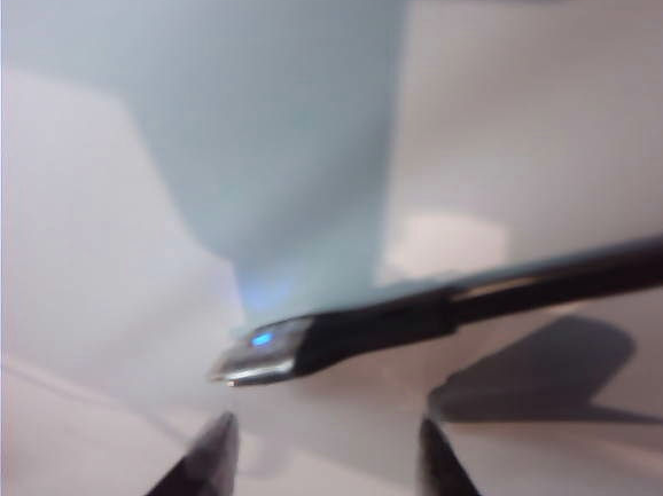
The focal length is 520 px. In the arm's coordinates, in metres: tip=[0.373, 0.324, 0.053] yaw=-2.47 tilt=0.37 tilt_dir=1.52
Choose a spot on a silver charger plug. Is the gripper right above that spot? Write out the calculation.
Silver charger plug: at (262, 354)
Going straight down, the gripper lands at: (343, 369)
Error right in the picture ≈ -0.013 m
Error up in the picture ≈ 0.008 m
Picture right, in the arm's axes = (cos(yaw), sin(yaw)) = (cos(-2.47), sin(-2.47)) = (-0.783, -0.622)
Picture up, in the arm's axes = (-sin(yaw), cos(yaw)) = (0.622, -0.783)
Move = error right * picture right + error up * picture up = -0.013 * (-0.783, -0.622) + 0.008 * (0.622, -0.783) = (0.015, 0.002) m
New position = tip + move = (0.373, 0.324) + (0.015, 0.002) = (0.388, 0.326) m
Distance to move = sqrt(0.015^2 + 0.002^2) = 0.015 m
Lined up (within 0.02 m)? 0.015 < 0.02, so yes
